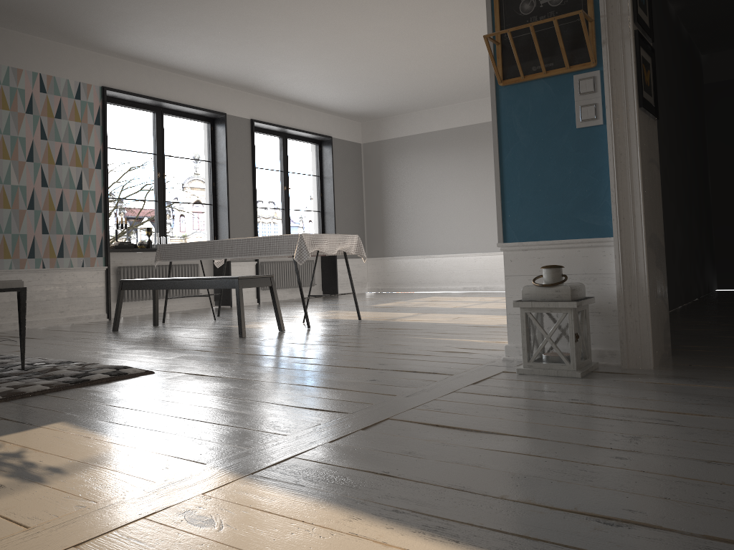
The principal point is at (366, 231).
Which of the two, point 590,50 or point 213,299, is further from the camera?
point 213,299

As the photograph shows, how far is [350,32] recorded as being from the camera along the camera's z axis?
268 inches

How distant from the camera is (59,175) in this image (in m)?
6.68

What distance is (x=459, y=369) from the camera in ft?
9.88

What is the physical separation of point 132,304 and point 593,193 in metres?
6.13

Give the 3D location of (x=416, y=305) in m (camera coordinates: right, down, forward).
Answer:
(0.57, 0.86, 7.39)

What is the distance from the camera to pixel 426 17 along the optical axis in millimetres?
6476

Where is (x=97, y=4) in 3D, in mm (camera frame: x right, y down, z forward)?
(-2487, -2094, 5844)

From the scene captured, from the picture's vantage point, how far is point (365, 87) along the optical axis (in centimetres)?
899

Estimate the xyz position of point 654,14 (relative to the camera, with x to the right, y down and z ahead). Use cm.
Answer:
(258, -194, 568)

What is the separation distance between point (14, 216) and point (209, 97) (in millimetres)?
3034

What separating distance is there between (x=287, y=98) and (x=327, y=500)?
8468 millimetres

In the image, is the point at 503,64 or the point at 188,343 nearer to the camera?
the point at 503,64

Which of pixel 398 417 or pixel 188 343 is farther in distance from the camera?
pixel 188 343

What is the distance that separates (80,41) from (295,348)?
185 inches

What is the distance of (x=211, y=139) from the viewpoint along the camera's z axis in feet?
28.4

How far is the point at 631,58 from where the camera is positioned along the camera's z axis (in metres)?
2.88

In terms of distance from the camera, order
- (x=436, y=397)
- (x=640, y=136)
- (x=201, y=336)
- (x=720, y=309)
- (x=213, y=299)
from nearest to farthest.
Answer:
(x=436, y=397) → (x=640, y=136) → (x=201, y=336) → (x=720, y=309) → (x=213, y=299)

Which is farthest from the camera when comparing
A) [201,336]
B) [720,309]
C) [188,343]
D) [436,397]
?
[720,309]

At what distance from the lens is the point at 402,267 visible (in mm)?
10685

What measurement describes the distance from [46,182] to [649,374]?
606 centimetres

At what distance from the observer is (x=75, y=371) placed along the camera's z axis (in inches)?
128

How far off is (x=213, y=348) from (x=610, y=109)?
282cm
